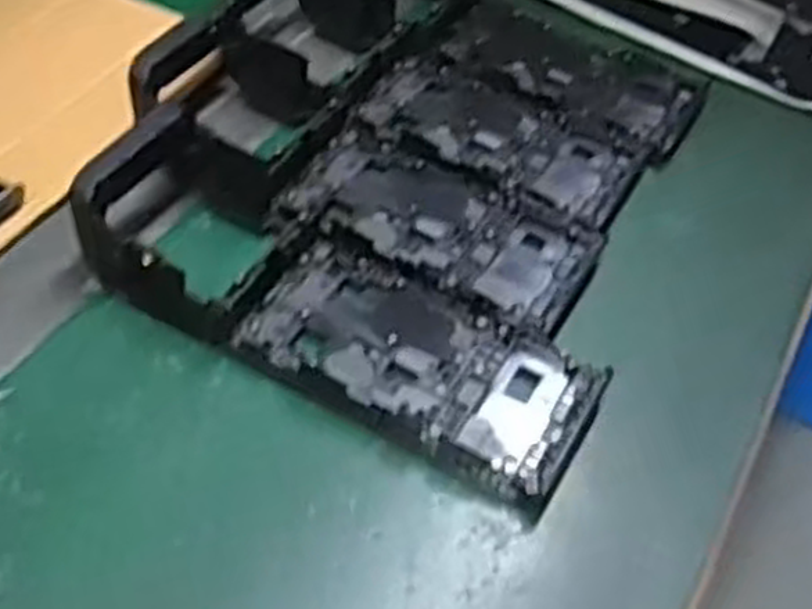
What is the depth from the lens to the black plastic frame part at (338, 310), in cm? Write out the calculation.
Edge pixels: (89, 162), (570, 464)
Physical size across the line of sight ~ 22.3 cm
Size in the image = sqrt((570 - 89)**2 + (464 - 162)**2) = 568 px
Focal length ~ 1090 px
Distance = focal length * physical size / size in the image = 1090 * 22.3 / 568 = 42.8 cm
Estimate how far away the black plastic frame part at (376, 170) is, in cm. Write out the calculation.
Edge pixels: (109, 152), (648, 161)
Physical size across the line of sight ~ 23.8 cm
Size in the image = sqrt((648 - 109)**2 + (161 - 152)**2) = 539 px
Distance = focal length * physical size / size in the image = 1090 * 23.8 / 539 = 48.1 cm
